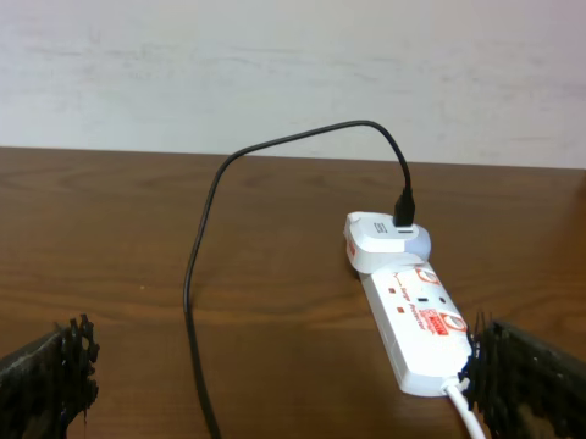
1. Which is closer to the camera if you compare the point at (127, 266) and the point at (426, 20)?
the point at (127, 266)
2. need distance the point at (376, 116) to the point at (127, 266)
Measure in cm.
about 41.4 cm
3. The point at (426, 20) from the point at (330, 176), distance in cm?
about 24.2 cm
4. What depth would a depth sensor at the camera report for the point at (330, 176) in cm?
about 56.3 cm
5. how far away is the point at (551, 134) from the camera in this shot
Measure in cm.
about 63.3 cm
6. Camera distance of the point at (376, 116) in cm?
about 59.7 cm
